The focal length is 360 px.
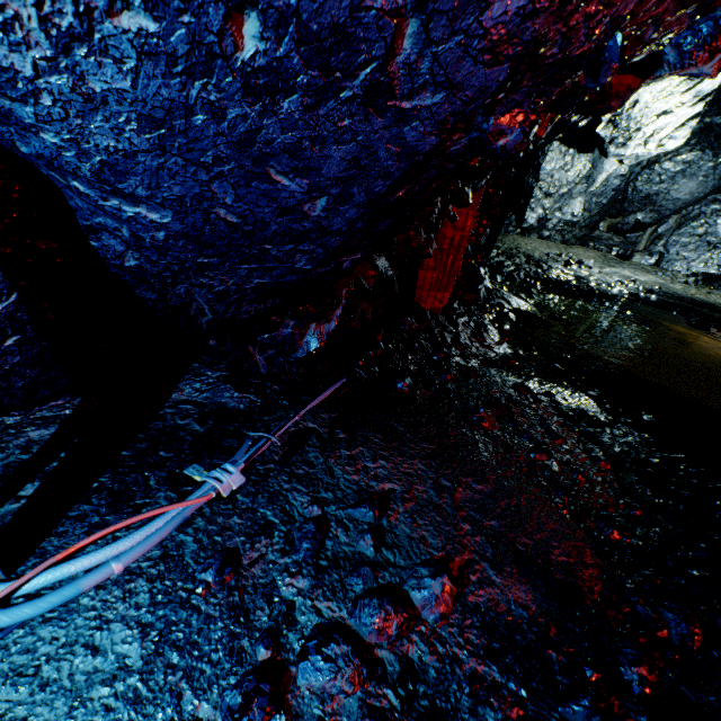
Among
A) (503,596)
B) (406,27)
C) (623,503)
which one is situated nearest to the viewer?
(406,27)

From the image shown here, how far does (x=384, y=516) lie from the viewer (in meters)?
2.52

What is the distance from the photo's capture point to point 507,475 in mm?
3061

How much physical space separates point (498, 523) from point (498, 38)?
8.91 ft

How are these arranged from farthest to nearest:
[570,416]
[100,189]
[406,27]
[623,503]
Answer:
[570,416] → [623,503] → [100,189] → [406,27]

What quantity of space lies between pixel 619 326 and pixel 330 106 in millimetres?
8323

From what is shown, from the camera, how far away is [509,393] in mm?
4266

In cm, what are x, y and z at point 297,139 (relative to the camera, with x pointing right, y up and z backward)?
(-21, 73, -118)

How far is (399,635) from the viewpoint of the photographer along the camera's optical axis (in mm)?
1897

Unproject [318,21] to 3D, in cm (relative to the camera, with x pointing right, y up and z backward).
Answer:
(-10, 78, -83)

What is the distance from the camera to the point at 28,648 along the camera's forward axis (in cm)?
163

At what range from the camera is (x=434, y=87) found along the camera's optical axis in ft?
3.32

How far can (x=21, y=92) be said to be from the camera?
955 millimetres

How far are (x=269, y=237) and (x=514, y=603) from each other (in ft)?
8.26

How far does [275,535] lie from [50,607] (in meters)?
1.10

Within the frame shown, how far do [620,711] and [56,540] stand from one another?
3.11 metres

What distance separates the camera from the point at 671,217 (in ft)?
40.0

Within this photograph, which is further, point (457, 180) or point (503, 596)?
point (457, 180)

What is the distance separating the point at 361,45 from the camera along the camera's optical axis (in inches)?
35.3

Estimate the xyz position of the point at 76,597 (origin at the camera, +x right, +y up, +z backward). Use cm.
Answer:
(-143, -119, -181)

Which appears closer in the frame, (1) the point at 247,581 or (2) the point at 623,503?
(1) the point at 247,581

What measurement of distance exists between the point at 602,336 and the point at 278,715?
7.35 metres

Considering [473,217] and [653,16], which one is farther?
[473,217]
